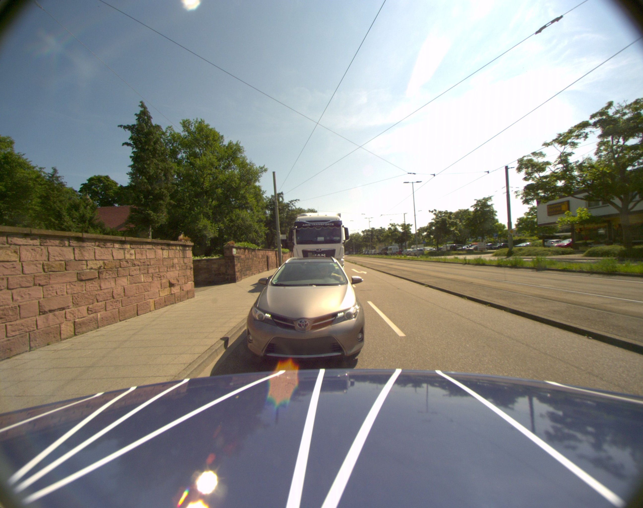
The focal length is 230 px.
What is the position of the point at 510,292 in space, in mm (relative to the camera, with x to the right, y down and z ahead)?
(6429, 1219, 7716)

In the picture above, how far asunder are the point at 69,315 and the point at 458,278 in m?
13.6

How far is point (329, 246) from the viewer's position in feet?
34.7

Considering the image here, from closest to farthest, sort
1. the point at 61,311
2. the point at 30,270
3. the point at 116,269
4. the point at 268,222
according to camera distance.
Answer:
the point at 30,270 < the point at 61,311 < the point at 116,269 < the point at 268,222

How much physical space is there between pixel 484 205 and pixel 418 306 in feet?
138

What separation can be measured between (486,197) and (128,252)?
163 feet

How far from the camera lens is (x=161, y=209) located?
555 inches

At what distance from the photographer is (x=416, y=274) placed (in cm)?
1417

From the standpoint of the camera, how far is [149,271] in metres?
6.11

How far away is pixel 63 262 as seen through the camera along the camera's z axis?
4.11 metres

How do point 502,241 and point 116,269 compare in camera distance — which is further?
point 502,241

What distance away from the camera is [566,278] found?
9.75 m

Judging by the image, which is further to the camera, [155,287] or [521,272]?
[521,272]

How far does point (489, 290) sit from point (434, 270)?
747cm

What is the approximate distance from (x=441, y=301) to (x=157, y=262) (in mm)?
8699

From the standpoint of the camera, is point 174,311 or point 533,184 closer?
point 174,311

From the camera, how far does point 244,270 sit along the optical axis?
14441 mm

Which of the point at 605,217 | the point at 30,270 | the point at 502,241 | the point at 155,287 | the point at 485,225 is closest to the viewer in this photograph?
the point at 30,270

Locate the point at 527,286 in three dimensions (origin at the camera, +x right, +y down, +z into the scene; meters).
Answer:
(7.74, 1.13, 8.55)

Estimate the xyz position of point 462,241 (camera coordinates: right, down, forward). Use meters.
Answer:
(47.97, -5.11, 77.47)

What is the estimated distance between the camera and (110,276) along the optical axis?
16.3 ft

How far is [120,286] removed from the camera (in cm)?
520

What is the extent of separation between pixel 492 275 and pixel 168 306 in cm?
1446
